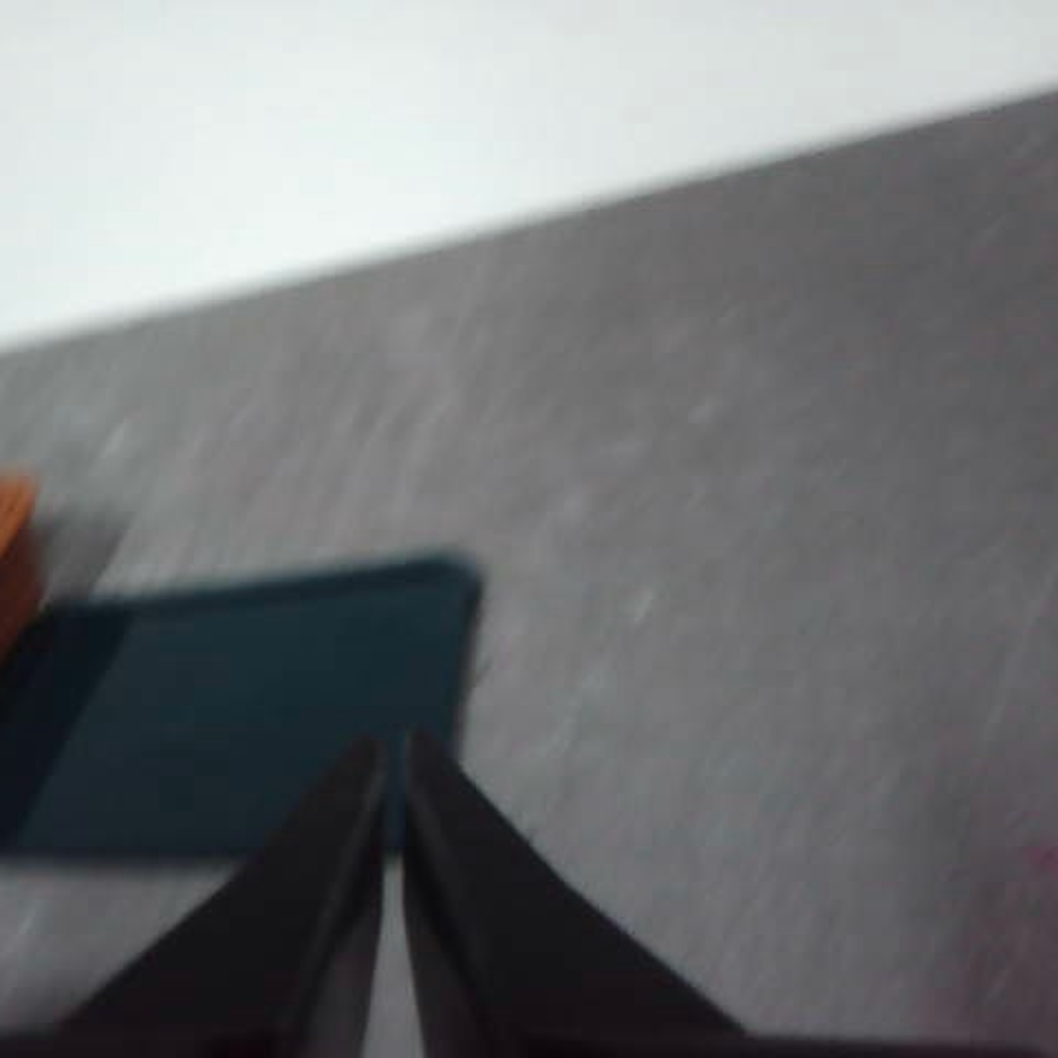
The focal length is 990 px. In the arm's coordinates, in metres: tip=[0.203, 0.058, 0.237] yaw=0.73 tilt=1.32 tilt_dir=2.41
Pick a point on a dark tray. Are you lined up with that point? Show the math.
Dark tray: at (219, 706)
Where the gripper would land if lowered vertically: below the picture
Gap right in the picture ≈ -0.169 m
Gap up in the picture ≈ 0.240 m
Picture right, in the arm's axes = (cos(yaw), sin(yaw)) = (cos(0.73), sin(0.73)) = (0.745, 0.667)
Picture up, in the arm's axes = (-sin(yaw), cos(yaw)) = (-0.667, 0.745)
Move = gap right × picture right + gap up × picture up = -0.169 × (0.745, 0.667) + 0.240 × (-0.667, 0.745) = (-0.286, 0.066) m
New position = tip + move = (0.203, 0.058) + (-0.286, 0.066) = (-0.083, 0.124) m
Distance to move = √((-0.286)² + 0.066²) = 0.294 m
Lined up (within 0.02 m)? 0.294 ≥ 0.02, so no
